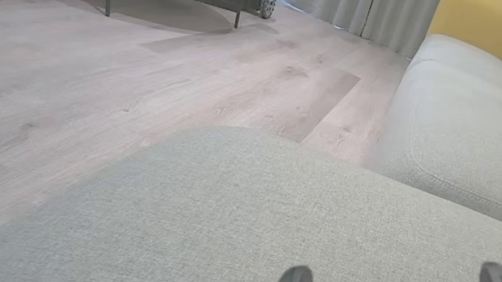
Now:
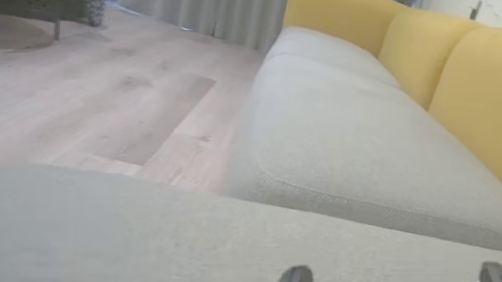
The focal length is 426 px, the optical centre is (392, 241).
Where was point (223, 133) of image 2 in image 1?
[363, 126]
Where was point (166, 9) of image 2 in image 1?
[325, 8]
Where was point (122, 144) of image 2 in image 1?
[281, 124]
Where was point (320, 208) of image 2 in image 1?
[460, 203]
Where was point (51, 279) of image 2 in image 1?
[289, 215]
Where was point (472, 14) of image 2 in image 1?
out of view
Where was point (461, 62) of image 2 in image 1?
out of view
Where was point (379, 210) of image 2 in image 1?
out of view
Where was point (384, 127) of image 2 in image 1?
out of view
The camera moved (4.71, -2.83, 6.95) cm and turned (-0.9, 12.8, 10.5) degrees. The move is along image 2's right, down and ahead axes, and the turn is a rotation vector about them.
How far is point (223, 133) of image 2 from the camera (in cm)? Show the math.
In image 1: (363, 126)
Lens distortion: small
Corrected for the turn = (363, 126) rotated by (0.9, -12.8, -10.5) degrees = (242, 130)
Shift in x = 242 − 223 = 19 px
Pixels from centre = 242 − 392 = -150 px
Depth = (focal length × move right − pixels from centre × move ahead) ÷ shift = (426 × 4.71 − (-150) × 6.95) ÷ 19 = (2006.46 − (-1042.5)) ÷ 19 = 3048.96 ÷ 19 = 160.5 cm
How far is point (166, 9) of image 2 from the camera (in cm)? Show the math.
In image 1: (325, 8)
Lens distortion: too large to triangulate
Depth by eye ≈ 317.4 cm
